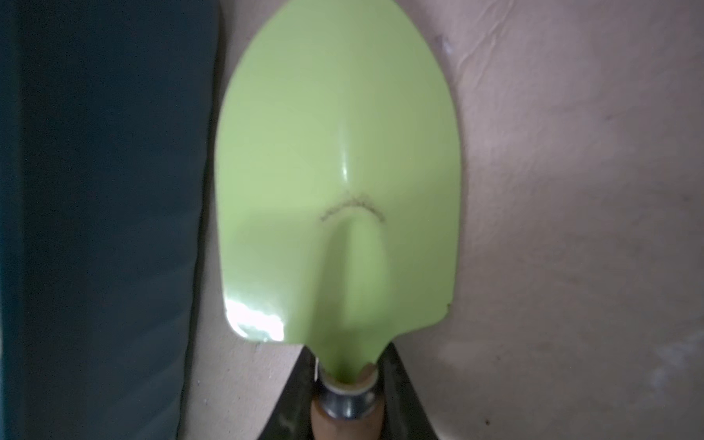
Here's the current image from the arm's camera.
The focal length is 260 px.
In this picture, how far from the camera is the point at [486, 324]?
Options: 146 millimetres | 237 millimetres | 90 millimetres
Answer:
90 millimetres
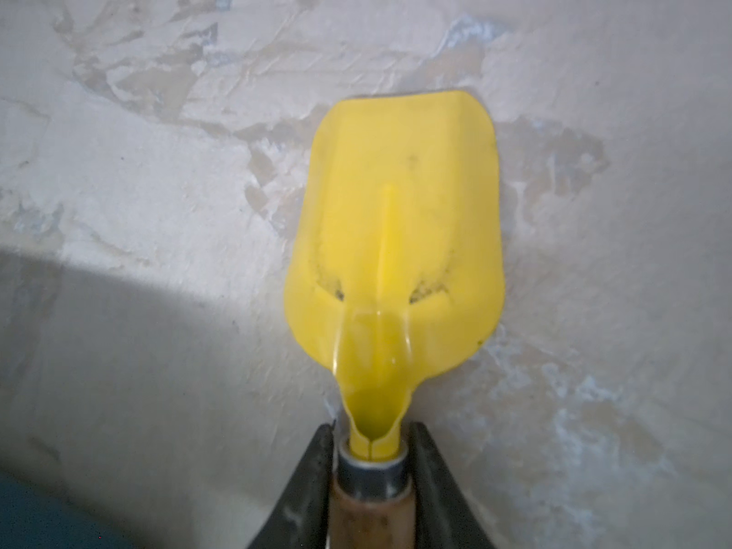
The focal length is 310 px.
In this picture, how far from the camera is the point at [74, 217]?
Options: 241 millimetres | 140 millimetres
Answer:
140 millimetres
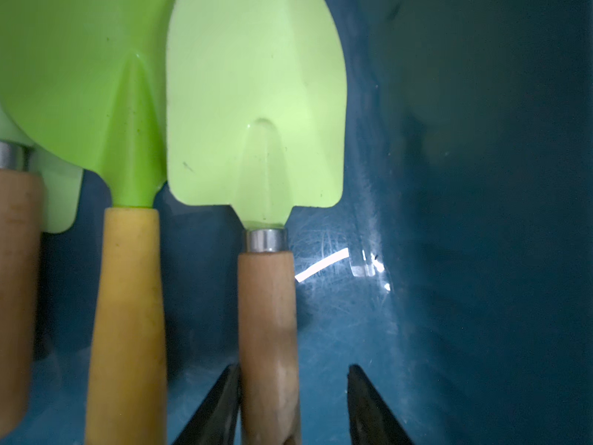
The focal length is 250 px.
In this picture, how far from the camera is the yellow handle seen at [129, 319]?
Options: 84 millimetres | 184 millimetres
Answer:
84 millimetres
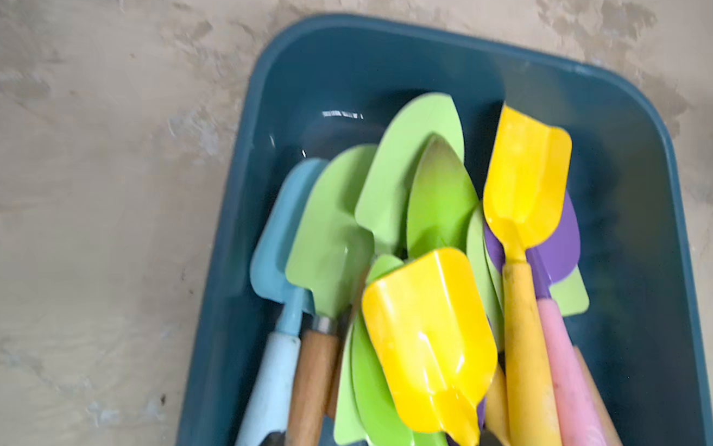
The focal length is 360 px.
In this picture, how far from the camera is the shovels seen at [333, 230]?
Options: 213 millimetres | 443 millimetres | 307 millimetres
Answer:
213 millimetres
